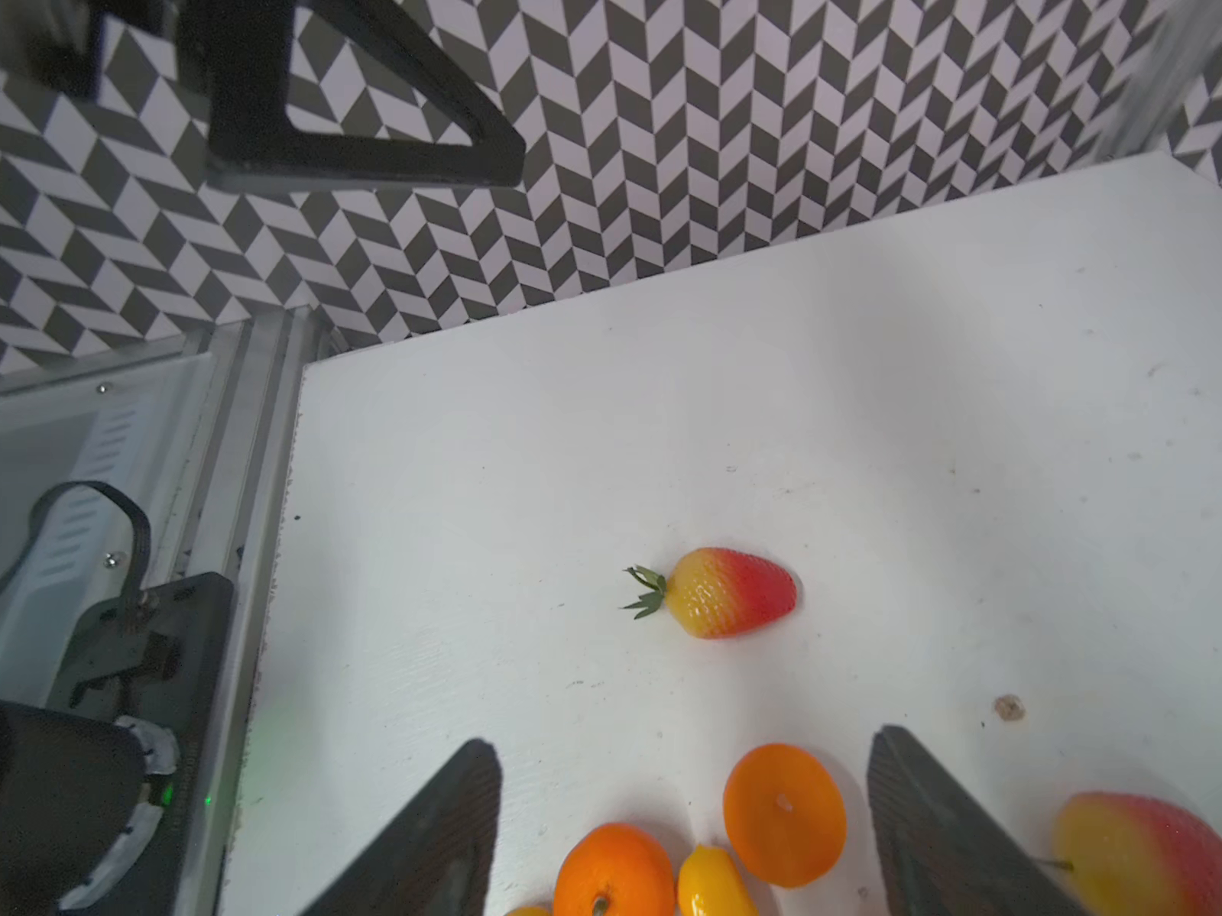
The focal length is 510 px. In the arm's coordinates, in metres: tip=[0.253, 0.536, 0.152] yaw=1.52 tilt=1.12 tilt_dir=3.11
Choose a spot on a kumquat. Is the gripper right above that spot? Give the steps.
Kumquat: at (712, 886)
Spot straight below the gripper: (649, 830)
Gap right in the picture ≈ 0.022 m
Gap up in the picture ≈ -0.016 m
Picture right, in the arm's axes = (cos(yaw), sin(yaw)) = (cos(1.52), sin(1.52)) = (0.051, 0.999)
Picture up, in the arm's axes = (-sin(yaw), cos(yaw)) = (-0.999, 0.051)
Move = gap right × picture right + gap up × picture up = 0.022 × (0.051, 0.999) + (-0.016) × (-0.999, 0.051) = (0.017, 0.021) m
Goal = tip + move = (0.253, 0.536) + (0.017, 0.021) = (0.270, 0.557) m
Length of the move = √(0.017² + 0.021²) = 0.027 m
Lined up (within 0.02 m)? 0.027 ≥ 0.02, so no
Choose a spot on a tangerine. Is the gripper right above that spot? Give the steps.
Tangerine: at (784, 814)
Spot straight below the gripper: (649, 830)
Gap right in the picture ≈ 0.051 m
Gap up in the picture ≈ 0.005 m
Picture right, in the arm's axes = (cos(yaw), sin(yaw)) = (cos(1.52), sin(1.52)) = (0.051, 0.999)
Picture up, in the arm's axes = (-sin(yaw), cos(yaw)) = (-0.999, 0.051)
Move = gap right × picture right + gap up × picture up = 0.051 × (0.051, 0.999) + 0.005 × (-0.999, 0.051) = (-0.002, 0.051) m
Goal = tip + move = (0.253, 0.536) + (-0.002, 0.051) = (0.251, 0.587) m
Length of the move = √((-0.002)² + 0.051²) = 0.051 m
Lined up (within 0.02 m)? 0.051 ≥ 0.02, so no
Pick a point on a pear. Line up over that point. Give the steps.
Pear: at (1145, 854)
Spot straight below the gripper: (649, 830)
Gap right in the picture ≈ 0.167 m
Gap up in the picture ≈ -0.007 m
Picture right, in the arm's axes = (cos(yaw), sin(yaw)) = (cos(1.52), sin(1.52)) = (0.051, 0.999)
Picture up, in the arm's axes = (-sin(yaw), cos(yaw)) = (-0.999, 0.051)
Move = gap right × picture right + gap up × picture up = 0.167 × (0.051, 0.999) + (-0.007) × (-0.999, 0.051) = (0.016, 0.166) m
Goal = tip + move = (0.253, 0.536) + (0.016, 0.166) = (0.269, 0.702) m
Length of the move = √(0.016² + 0.166²) = 0.167 m
Lined up to begin with (within 0.02 m)? 0.167 ≥ 0.02, so no
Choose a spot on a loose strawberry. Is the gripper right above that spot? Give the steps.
Loose strawberry: at (728, 592)
Spot straight below the gripper: (649, 830)
Gap right in the picture ≈ 0.038 m
Gap up in the picture ≈ 0.084 m
Picture right, in the arm's axes = (cos(yaw), sin(yaw)) = (cos(1.52), sin(1.52)) = (0.051, 0.999)
Picture up, in the arm's axes = (-sin(yaw), cos(yaw)) = (-0.999, 0.051)
Move = gap right × picture right + gap up × picture up = 0.038 × (0.051, 0.999) + 0.084 × (-0.999, 0.051) = (-0.082, 0.042) m
Goal = tip + move = (0.253, 0.536) + (-0.082, 0.042) = (0.171, 0.578) m
Length of the move = √((-0.082)² + 0.042²) = 0.092 m
Lined up (within 0.02 m)? 0.092 ≥ 0.02, so no
